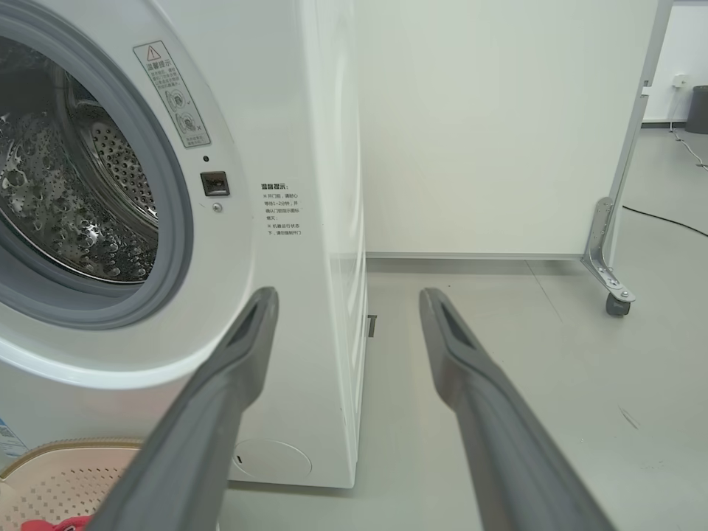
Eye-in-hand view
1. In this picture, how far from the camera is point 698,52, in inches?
102 in
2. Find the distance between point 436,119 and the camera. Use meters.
0.83 m
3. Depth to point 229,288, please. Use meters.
0.35 m
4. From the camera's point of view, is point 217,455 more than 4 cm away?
yes
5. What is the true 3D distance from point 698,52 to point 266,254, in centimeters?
366 cm
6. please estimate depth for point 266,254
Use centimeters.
31 cm
